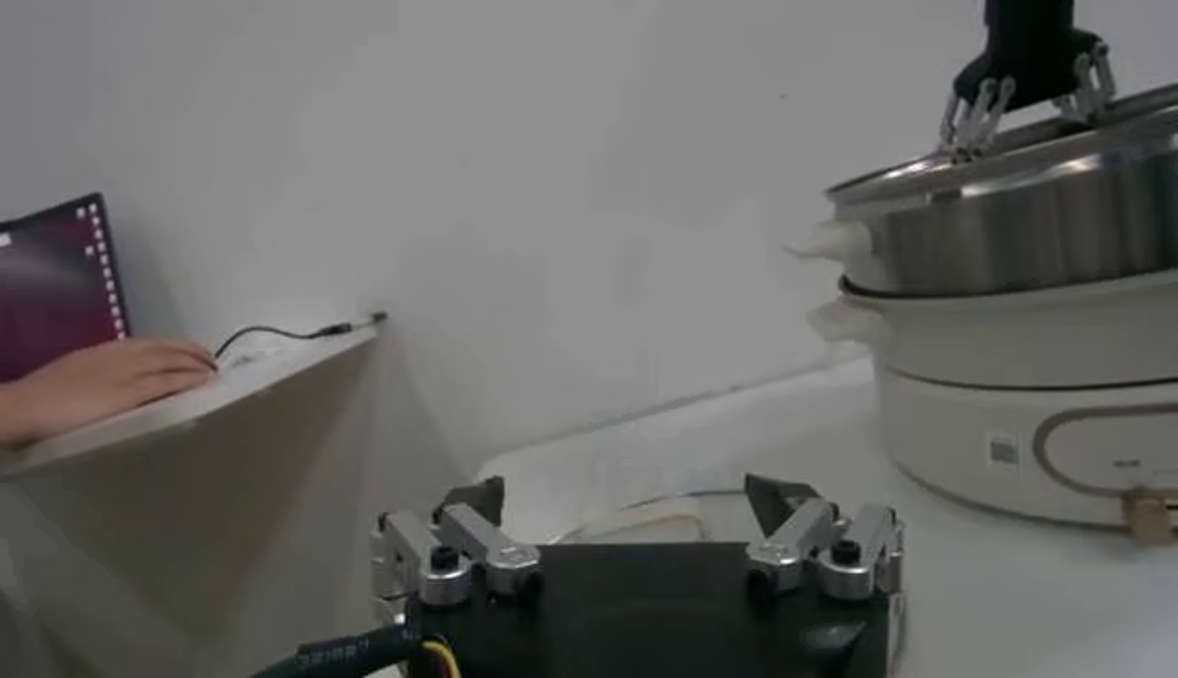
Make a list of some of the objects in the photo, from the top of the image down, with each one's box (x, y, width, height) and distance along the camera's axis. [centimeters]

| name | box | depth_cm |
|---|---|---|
| white electric cooker | [793, 87, 385, 455] | 32.1 |
| stainless steel steamer pot | [815, 87, 363, 210] | 29.8 |
| computer monitor | [0, 193, 131, 190] | 76.8 |

